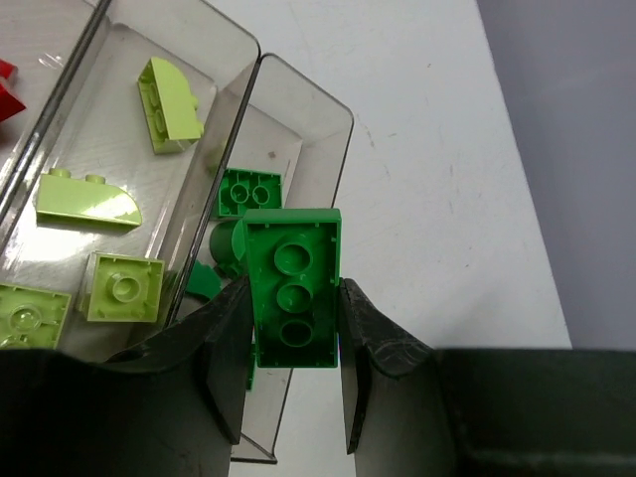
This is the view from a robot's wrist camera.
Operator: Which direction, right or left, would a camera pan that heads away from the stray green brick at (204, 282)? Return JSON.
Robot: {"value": "right"}
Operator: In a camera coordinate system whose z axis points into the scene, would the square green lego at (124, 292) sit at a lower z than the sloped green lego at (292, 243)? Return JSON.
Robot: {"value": "no"}
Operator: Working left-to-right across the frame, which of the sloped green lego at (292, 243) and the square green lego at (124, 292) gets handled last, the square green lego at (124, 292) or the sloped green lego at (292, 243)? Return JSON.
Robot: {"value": "the sloped green lego"}
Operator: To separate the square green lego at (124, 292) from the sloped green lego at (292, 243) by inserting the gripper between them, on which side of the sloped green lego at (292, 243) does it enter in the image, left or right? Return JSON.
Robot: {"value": "left"}
